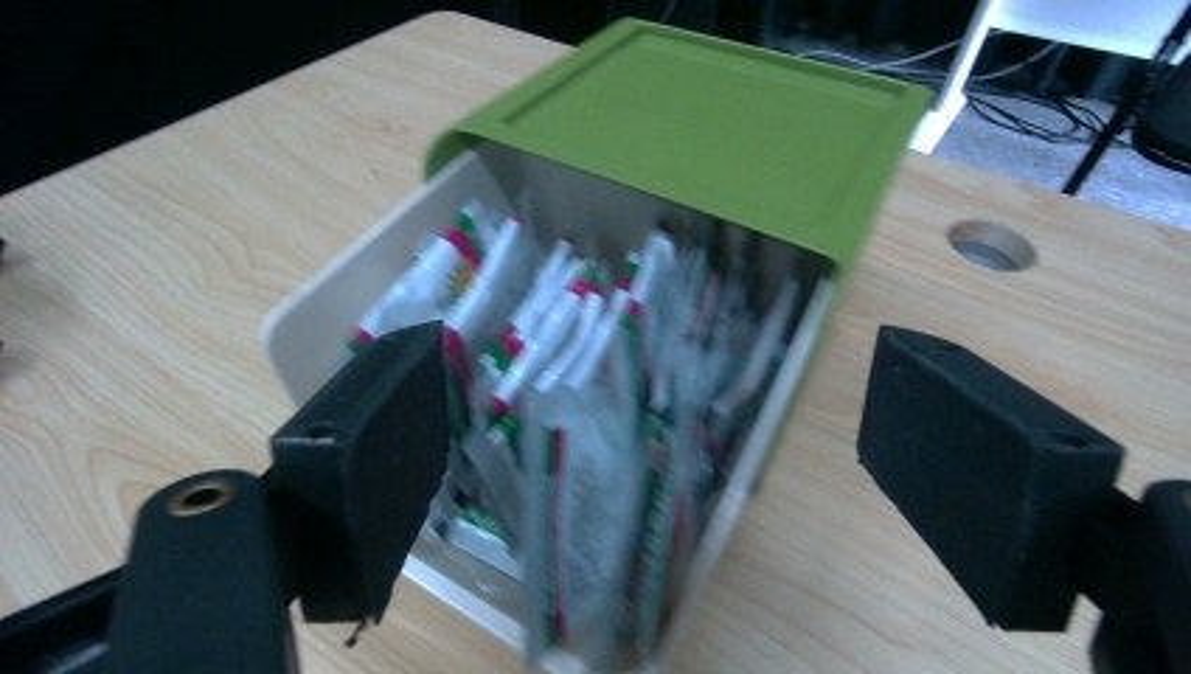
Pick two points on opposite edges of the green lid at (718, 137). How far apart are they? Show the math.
Actual size: about 13.7 cm
Endpoints: (512, 91), (888, 175)
Size in the image = sqrt((888 - 512)^2 + (175 - 91)^2) = 385 px
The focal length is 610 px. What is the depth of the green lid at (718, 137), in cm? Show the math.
Distance = focal length * actual size / size in the image = 610 * 13.7 / 385 = 21.7 cm
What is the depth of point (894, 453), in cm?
9.1
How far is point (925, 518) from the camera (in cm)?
8.4
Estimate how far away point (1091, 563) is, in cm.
6.4
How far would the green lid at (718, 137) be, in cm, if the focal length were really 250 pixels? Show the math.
Distance = focal length * actual size / size in the image = 250 * 13.7 / 385 = 8.9 cm
